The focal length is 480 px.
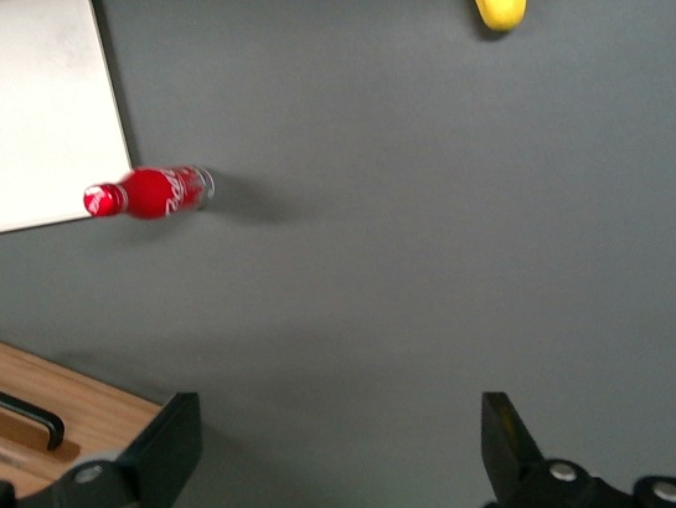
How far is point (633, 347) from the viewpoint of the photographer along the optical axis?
0.558 metres

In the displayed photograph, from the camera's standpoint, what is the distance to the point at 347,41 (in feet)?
1.713

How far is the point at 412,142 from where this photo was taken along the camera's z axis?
53.7 centimetres

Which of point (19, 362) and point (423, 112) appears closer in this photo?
point (423, 112)

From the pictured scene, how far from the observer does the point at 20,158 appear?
1.921ft

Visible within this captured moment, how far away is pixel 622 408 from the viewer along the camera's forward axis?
0.574 meters

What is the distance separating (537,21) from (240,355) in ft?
1.710

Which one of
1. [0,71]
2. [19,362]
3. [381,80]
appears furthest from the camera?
[19,362]

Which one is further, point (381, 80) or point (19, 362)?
point (19, 362)

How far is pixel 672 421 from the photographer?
1.874ft

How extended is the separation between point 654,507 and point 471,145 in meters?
0.487

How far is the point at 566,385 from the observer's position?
0.576 metres

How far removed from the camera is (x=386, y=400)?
0.602 metres

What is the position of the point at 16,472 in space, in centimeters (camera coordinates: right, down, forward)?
(-30.3, 20.6, 47.3)

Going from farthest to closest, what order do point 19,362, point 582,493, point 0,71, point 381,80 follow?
point 19,362, point 0,71, point 381,80, point 582,493

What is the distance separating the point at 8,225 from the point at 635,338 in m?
0.776

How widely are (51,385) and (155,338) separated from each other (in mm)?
124

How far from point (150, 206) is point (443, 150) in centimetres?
31.4

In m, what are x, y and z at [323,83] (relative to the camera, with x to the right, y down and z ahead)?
(-0.017, -0.192, 0.534)

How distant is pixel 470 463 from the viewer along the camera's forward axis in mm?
608

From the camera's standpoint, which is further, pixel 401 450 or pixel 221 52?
pixel 401 450

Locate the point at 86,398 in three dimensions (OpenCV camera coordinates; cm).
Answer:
(-29.6, 16.9, 58.3)

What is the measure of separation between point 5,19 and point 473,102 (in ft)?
1.772
